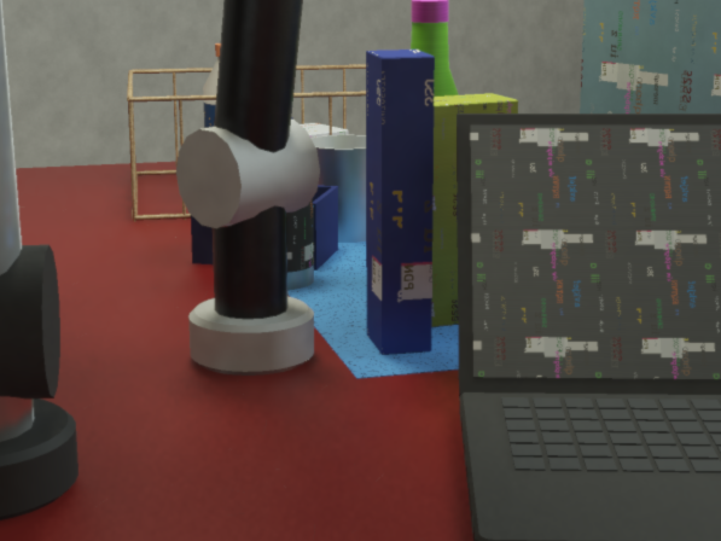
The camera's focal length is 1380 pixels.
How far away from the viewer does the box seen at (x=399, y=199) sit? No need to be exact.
938 mm
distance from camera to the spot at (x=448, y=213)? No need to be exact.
1009 mm
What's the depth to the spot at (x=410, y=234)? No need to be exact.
946 mm
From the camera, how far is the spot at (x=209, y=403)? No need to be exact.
872 mm
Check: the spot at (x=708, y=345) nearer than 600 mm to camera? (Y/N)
N
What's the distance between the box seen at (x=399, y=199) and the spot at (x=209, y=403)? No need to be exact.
192 mm
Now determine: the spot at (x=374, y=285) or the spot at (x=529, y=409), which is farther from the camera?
the spot at (x=374, y=285)
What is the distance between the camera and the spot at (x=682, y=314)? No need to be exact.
870 mm
